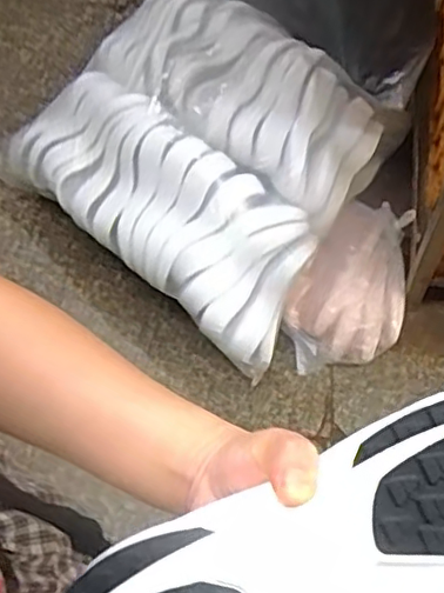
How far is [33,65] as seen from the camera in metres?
1.983

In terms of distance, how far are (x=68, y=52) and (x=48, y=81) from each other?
120 millimetres

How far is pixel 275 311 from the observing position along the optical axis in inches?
51.62

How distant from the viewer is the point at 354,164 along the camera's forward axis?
137.0 cm

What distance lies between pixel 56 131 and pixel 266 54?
461 mm

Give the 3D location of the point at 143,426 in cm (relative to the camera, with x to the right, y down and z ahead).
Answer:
(-4.3, 7.2, 37.0)

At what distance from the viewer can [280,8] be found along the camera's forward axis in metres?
1.550

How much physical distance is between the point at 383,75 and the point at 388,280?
0.426 m

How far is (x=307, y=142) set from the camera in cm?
135.6

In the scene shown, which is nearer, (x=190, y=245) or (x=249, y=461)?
(x=249, y=461)

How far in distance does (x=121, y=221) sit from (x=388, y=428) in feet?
3.753

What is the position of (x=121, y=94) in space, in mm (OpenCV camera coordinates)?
(-197, -399, 1426)

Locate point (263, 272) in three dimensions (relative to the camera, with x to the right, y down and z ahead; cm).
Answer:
(8.1, -4.4, 129.9)

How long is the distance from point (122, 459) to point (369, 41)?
1292 mm

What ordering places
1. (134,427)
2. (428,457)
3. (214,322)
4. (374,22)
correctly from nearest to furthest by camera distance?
1. (428,457)
2. (134,427)
3. (214,322)
4. (374,22)

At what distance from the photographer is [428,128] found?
1552 mm

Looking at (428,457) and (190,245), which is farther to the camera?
(190,245)

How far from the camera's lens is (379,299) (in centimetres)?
142.6

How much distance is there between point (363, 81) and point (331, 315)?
1.658 feet

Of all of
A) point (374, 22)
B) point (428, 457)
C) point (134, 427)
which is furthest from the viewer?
point (374, 22)

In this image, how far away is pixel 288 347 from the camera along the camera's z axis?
1.525m

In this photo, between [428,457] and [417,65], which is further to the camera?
[417,65]

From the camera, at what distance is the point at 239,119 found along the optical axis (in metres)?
1.359
